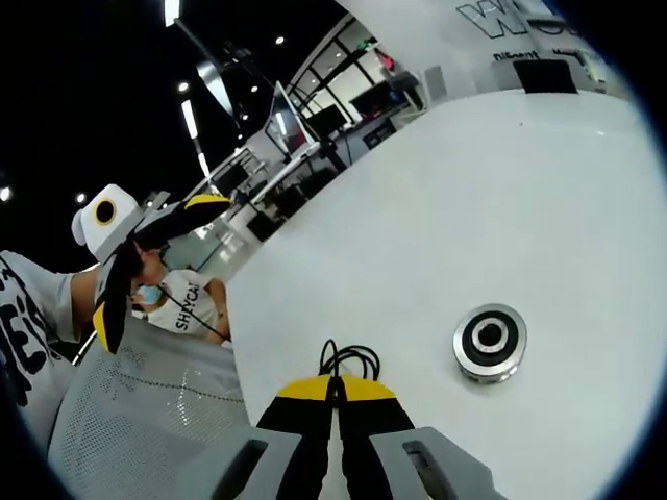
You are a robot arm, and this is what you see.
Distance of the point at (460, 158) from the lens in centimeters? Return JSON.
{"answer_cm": 27}
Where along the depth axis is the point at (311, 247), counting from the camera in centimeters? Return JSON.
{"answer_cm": 35}
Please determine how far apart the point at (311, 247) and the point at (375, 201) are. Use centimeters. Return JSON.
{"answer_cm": 12}
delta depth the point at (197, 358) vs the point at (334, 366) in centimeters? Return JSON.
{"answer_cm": 6}
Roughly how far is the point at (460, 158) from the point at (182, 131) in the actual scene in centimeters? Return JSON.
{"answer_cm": 366}
